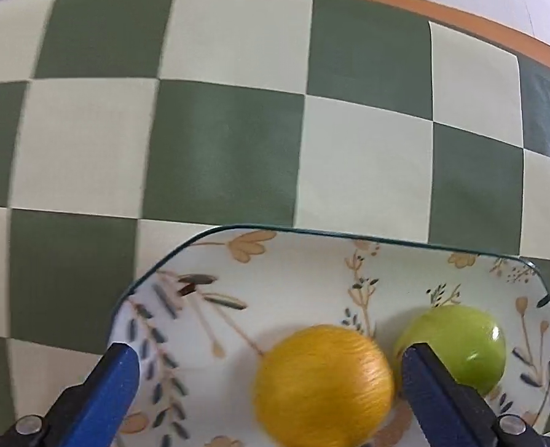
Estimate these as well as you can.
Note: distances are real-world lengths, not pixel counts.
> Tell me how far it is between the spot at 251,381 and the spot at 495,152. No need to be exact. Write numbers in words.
twenty-one centimetres
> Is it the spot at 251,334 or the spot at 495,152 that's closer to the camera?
the spot at 251,334
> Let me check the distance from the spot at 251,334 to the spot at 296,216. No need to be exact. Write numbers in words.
six centimetres
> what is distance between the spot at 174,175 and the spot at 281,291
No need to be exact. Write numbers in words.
eight centimetres
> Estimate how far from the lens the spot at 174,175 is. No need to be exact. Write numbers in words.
nineteen centimetres
